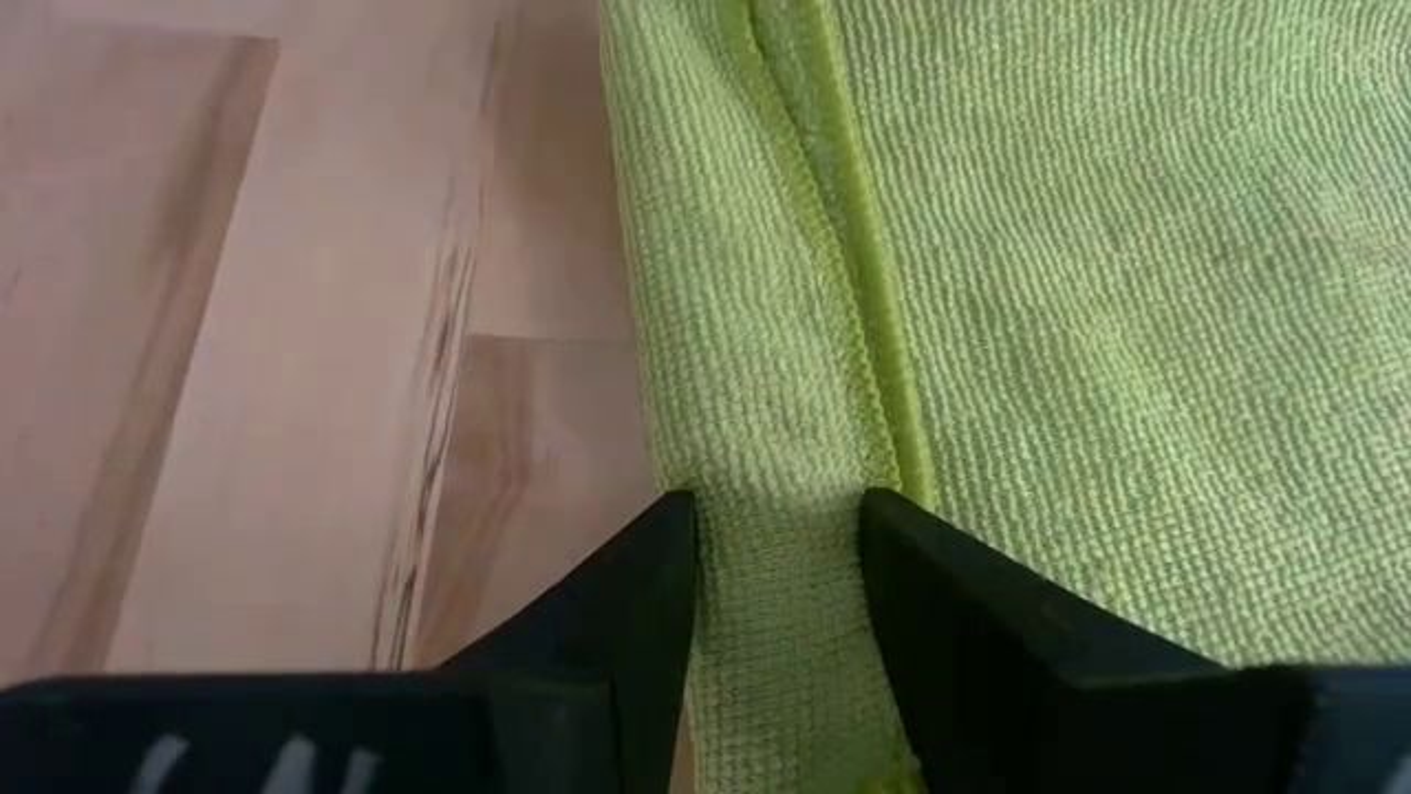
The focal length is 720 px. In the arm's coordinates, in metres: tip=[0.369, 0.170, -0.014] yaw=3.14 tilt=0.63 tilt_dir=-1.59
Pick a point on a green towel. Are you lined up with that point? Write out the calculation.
Green towel: at (1017, 221)
Spot straight below the gripper: (774, 520)
Offset right in the image ≈ 0.043 m
Offset up in the image ≈ 0.049 m
Image right, in the arm's axes = (cos(yaw), sin(yaw)) = (cos(3.14), sin(3.14)) = (-1.000, 0.002)
Image up, in the arm's axes = (-sin(yaw), cos(yaw)) = (-0.002, -1.000)
Move = offset right × image right + offset up × image up = 0.043 × (-1.000, 0.002) + 0.049 × (-0.002, -1.000) = (-0.043, -0.049) m
Target = tip + move = (0.369, 0.170) + (-0.043, -0.049) = (0.326, 0.121) m
Length of the move = √((-0.043)² + (-0.049)²) = 0.065 m
Lined up (within 0.02 m)? 0.065 ≥ 0.02, so no
